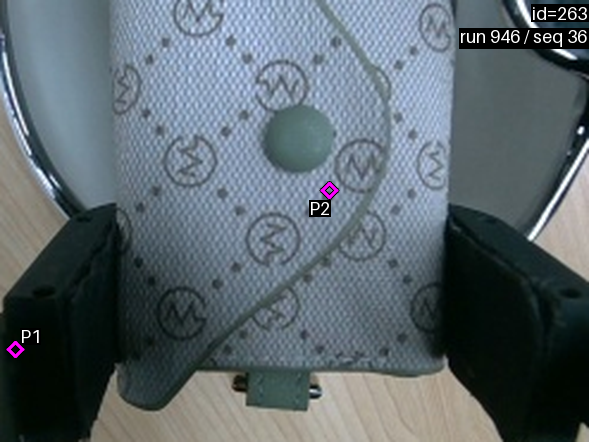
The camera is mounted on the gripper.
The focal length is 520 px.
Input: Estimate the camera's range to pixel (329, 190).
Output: approx. 84 millimetres
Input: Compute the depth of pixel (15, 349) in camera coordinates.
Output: approx. 64 millimetres
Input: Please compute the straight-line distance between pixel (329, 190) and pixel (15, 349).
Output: approx. 51 millimetres
